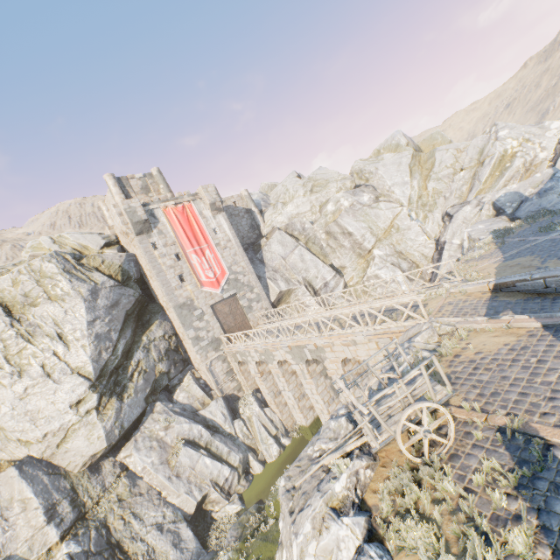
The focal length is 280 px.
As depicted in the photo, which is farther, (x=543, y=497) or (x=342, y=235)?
(x=342, y=235)

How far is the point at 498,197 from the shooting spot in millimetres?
22453

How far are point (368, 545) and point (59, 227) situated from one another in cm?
9810

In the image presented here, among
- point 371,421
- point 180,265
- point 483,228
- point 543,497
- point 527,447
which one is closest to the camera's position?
point 543,497

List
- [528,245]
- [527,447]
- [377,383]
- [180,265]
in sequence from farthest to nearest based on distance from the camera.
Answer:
[180,265]
[528,245]
[377,383]
[527,447]

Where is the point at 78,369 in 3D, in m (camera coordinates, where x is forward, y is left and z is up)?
(18.23, 13.13, -5.84)

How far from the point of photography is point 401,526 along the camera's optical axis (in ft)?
15.1

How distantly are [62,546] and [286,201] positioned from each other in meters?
33.9

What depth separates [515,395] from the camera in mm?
6141

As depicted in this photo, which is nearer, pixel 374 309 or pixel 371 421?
pixel 371 421

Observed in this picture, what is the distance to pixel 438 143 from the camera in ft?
114

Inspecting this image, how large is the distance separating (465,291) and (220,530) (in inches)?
775

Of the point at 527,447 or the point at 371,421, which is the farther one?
the point at 371,421

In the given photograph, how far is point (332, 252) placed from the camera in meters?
32.4

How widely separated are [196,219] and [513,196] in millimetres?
26283

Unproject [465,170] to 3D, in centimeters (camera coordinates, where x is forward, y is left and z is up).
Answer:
(2686, -1784, 1053)

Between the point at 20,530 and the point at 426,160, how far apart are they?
43.1 meters

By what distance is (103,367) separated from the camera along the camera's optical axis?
19.1 metres

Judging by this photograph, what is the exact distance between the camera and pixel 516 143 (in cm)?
2362

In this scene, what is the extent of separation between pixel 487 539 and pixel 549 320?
6.33m

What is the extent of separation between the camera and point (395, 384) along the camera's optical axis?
18.0 feet

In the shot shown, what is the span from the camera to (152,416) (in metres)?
20.5

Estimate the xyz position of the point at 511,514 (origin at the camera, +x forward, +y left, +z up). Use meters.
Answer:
(4.18, -3.46, -3.50)
